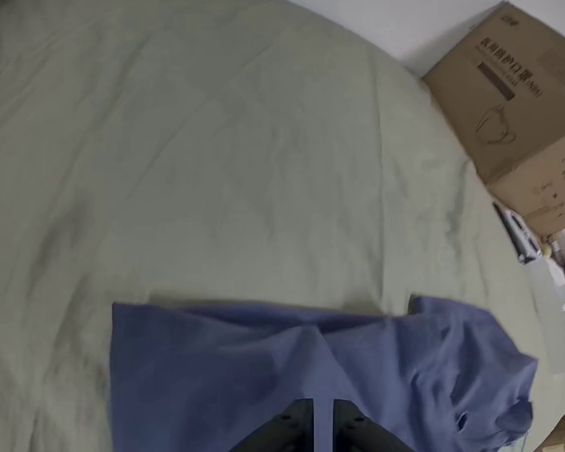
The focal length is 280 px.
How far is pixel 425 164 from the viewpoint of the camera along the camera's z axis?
0.428 meters

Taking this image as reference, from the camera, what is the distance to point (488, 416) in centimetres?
18.0

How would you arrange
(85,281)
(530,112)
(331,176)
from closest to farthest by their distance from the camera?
(85,281)
(331,176)
(530,112)

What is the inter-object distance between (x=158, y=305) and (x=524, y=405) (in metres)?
0.387

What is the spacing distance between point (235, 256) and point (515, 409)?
1.131 feet

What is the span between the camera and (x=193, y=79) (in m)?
0.284

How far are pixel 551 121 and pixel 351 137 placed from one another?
569 millimetres

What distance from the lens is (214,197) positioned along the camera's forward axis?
0.695 feet

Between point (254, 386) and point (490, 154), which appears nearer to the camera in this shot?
point (254, 386)

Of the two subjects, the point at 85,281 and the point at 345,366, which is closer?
the point at 85,281

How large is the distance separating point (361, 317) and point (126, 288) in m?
0.169

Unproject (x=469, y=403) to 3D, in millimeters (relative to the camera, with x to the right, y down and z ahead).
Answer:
(180, 167, 188)

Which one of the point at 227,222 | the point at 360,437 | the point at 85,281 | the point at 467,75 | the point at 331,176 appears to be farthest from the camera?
the point at 467,75

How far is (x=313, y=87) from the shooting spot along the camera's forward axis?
0.388m

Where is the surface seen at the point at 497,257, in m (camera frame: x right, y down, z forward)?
(0.390, 0.041, 0.406)

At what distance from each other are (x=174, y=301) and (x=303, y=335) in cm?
8.5

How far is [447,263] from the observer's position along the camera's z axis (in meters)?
0.306

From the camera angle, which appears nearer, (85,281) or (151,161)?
(85,281)

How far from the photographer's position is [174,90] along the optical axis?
0.858 feet

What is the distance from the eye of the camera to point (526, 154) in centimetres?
49.7

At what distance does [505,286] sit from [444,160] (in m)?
0.278

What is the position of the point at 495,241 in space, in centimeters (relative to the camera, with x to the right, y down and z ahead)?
(41.1, 1.3, 43.8)

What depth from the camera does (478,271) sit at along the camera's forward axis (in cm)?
33.9
